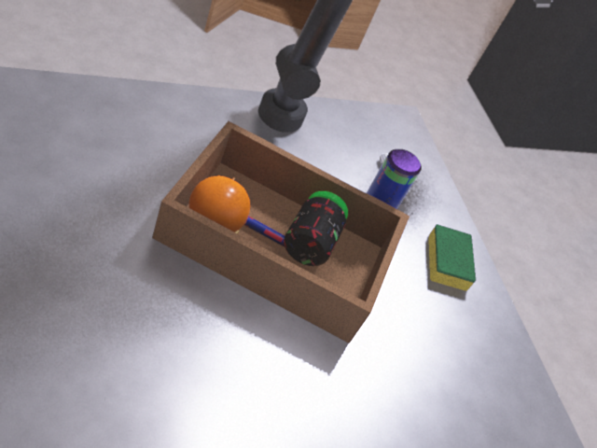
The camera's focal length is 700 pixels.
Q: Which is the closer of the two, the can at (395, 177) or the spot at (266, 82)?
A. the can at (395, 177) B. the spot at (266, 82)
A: A
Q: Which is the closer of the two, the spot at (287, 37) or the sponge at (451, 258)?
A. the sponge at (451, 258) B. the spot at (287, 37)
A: A
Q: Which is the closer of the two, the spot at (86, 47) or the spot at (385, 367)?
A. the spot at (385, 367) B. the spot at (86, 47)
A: A
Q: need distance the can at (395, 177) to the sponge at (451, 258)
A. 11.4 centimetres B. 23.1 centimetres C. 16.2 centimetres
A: C
